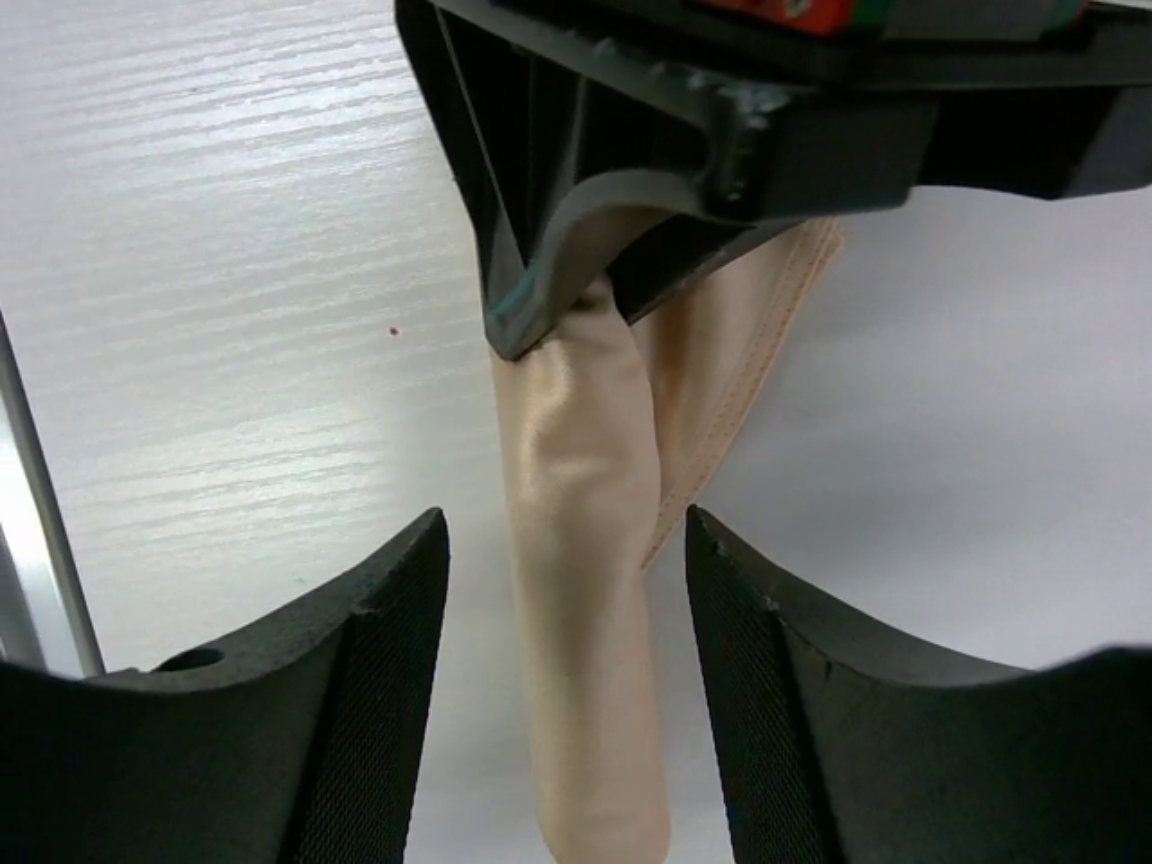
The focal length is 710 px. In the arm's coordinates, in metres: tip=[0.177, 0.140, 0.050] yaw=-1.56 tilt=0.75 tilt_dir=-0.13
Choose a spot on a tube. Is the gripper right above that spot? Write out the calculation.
Tube: pixel (576, 542)
Where the gripper would land: (557, 518)
Error right in the image ~ 0.005 m
Error up in the image ~ -0.006 m
Image right, in the arm's axes = (cos(yaw), sin(yaw)) = (cos(-1.56), sin(-1.56)) = (0.011, -1.000)
Image up, in the arm's axes = (-sin(yaw), cos(yaw)) = (1.000, 0.011)
Move = error right * image right + error up * image up = 0.005 * (0.011, -1.000) + (-0.006) * (1.000, 0.011) = (-0.006, -0.005) m
Goal = tip + move = (0.177, 0.140) + (-0.006, -0.005) = (0.171, 0.135) m
Distance to move = sqrt((-0.006)**2 + (-0.005)**2) = 0.008 m
Lined up (within 0.02 m)? 0.008 < 0.02, so yes
